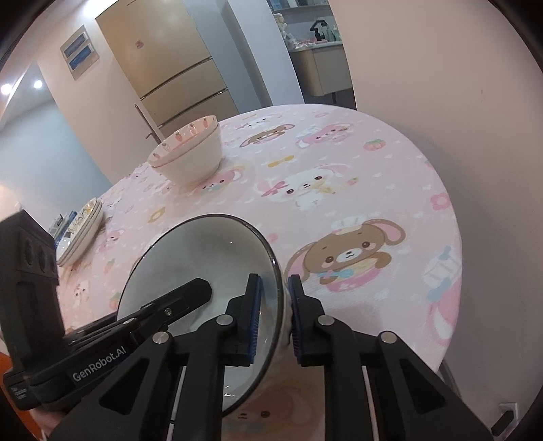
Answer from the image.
Which is the more distant of the point at (395, 92) and the beige refrigerator at (176, 68)?
=> the beige refrigerator at (176, 68)
Checking: how far is the beige refrigerator at (176, 68) from the point at (360, 115)? (Unit: millimetres)
=> about 1231 millimeters
From where this photo was taken, how far away is the point at (210, 137)? (Unit: millimetres)
=> about 254 millimeters
